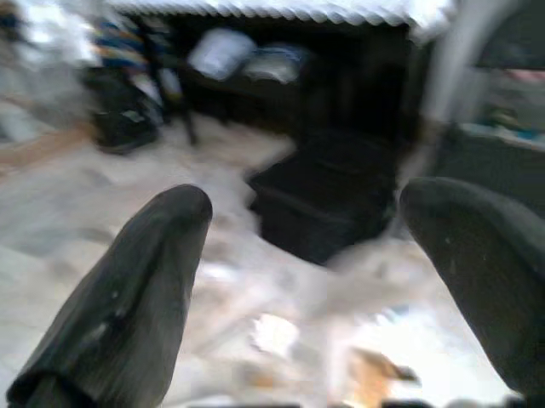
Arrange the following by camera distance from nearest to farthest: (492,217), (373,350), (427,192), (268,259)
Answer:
(492,217) → (427,192) → (373,350) → (268,259)

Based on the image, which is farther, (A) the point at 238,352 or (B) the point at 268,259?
(B) the point at 268,259

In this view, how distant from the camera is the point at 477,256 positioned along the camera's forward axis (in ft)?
0.243

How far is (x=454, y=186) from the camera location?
84 mm

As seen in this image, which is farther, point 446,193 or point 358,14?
point 358,14

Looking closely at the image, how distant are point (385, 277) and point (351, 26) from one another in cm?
75.5

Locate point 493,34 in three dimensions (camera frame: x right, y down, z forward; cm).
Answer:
(51.2, -38.0, 80.4)

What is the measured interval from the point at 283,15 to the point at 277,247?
0.765 meters

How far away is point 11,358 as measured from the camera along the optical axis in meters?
0.869

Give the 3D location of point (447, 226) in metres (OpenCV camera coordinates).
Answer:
(0.042, 0.007, 0.082)

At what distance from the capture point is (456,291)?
0.084 meters

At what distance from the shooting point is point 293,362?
2.742 ft

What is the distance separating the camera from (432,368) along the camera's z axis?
80.5cm

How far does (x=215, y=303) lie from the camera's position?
0.972 m

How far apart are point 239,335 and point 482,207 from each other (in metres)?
0.910

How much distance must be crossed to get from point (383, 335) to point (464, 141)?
542 millimetres

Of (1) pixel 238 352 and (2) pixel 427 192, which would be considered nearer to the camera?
(2) pixel 427 192

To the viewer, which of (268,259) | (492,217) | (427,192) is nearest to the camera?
(492,217)

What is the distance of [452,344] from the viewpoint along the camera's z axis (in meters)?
0.844

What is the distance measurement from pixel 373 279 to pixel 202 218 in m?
0.988

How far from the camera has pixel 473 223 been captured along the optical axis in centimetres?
7.2

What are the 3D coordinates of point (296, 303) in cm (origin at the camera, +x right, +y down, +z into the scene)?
(6.0, 30.2, 95.6)

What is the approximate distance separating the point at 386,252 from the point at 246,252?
45.0 centimetres
